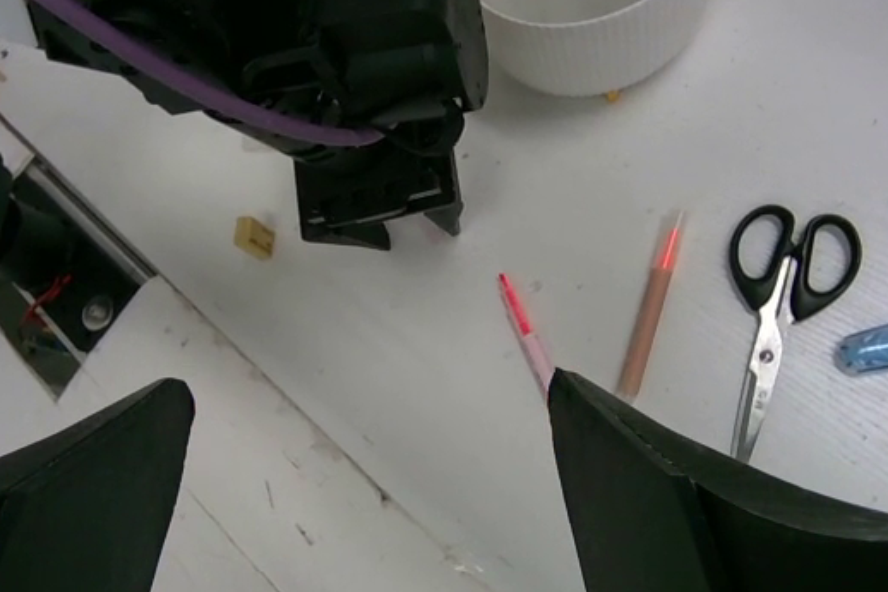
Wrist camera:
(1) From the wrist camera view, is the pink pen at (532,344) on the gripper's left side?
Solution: no
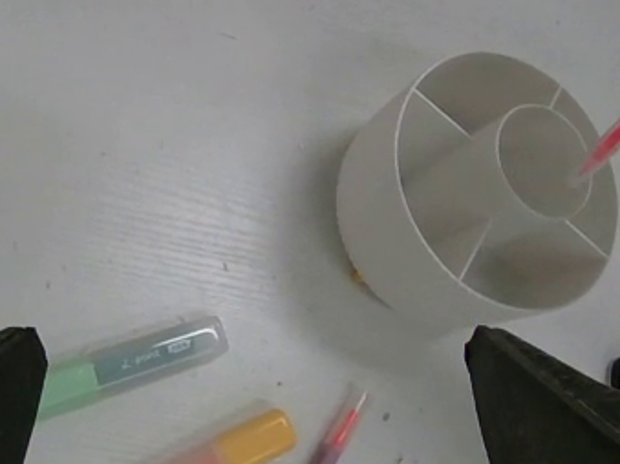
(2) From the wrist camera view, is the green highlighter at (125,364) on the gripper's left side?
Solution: yes
